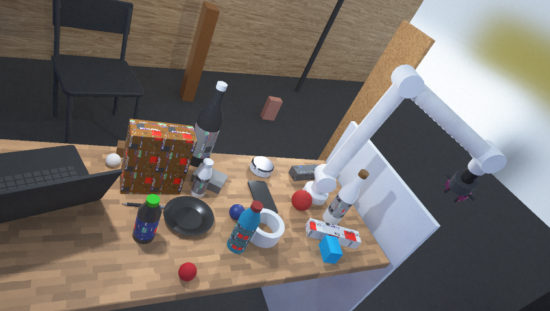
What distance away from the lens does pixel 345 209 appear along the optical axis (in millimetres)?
1113

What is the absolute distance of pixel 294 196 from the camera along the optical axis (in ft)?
3.705

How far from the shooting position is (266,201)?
1115 millimetres

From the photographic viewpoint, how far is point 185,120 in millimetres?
2849

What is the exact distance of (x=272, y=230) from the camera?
1.034 m

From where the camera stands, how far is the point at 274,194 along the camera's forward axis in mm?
1170

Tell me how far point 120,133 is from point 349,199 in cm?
192.3

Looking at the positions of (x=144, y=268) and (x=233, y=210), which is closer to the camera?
(x=144, y=268)

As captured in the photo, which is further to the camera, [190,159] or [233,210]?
[233,210]

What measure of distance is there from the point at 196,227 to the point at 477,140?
84.1 cm

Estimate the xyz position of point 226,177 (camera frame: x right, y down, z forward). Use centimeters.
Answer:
(-15.6, 7.2, 109.2)

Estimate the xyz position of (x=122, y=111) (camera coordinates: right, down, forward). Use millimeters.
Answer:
(-1184, -345, 2625)

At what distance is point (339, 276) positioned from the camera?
137.3cm

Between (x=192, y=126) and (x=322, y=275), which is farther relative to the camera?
(x=322, y=275)

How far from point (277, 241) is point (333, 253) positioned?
169 millimetres

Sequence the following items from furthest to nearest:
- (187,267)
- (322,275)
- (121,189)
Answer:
(322,275) > (121,189) > (187,267)

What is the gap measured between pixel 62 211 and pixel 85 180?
192 millimetres

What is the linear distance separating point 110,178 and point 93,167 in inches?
9.92

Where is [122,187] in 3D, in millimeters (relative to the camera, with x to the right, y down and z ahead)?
(-409, 86, 910)

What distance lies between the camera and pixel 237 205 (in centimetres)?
99.4

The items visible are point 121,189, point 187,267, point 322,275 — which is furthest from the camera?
point 322,275

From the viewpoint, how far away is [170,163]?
0.908 m

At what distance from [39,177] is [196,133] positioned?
421 millimetres
